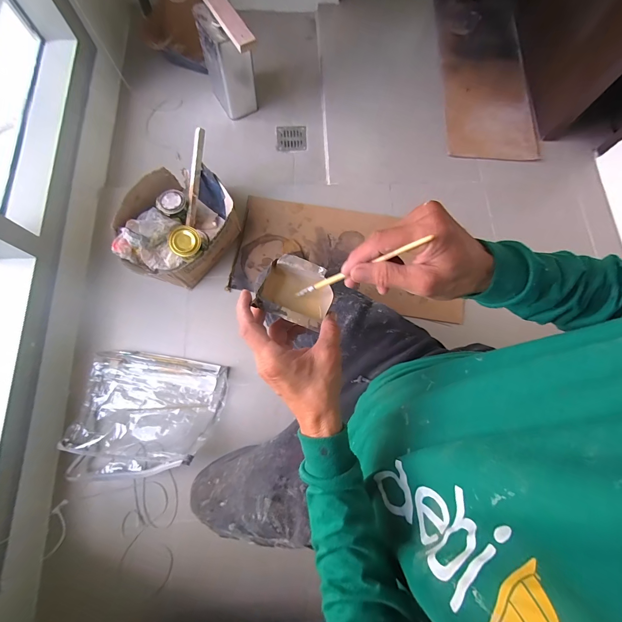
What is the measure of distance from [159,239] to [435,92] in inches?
41.22

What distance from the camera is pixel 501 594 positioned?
0.575ft

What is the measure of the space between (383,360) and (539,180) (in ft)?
3.06

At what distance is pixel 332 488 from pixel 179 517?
0.62 m

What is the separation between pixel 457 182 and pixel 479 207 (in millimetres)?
108

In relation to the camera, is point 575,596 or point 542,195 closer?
point 575,596

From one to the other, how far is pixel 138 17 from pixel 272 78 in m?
0.50

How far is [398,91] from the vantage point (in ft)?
3.45

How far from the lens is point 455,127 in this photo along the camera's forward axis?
103.8 centimetres

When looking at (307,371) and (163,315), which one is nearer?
(307,371)

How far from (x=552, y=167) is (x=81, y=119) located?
4.782ft

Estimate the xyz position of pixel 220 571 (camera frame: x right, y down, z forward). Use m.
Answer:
(-0.203, 0.581, 0.678)

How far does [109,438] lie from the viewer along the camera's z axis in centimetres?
71.7

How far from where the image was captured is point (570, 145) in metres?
1.02

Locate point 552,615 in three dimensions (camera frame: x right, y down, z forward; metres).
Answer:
(0.119, 0.150, 0.149)

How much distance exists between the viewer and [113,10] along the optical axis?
1012 mm

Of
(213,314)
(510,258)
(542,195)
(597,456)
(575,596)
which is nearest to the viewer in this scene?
(575,596)

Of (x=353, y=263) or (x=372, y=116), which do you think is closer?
(x=353, y=263)

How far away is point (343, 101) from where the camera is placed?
1.04m

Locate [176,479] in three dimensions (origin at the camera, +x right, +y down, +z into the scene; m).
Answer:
(-0.321, 0.401, 0.724)

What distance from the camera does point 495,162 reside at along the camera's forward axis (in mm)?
995

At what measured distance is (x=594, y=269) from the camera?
0.967 ft

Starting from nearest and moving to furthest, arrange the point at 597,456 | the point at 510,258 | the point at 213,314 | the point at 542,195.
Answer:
1. the point at 597,456
2. the point at 510,258
3. the point at 213,314
4. the point at 542,195
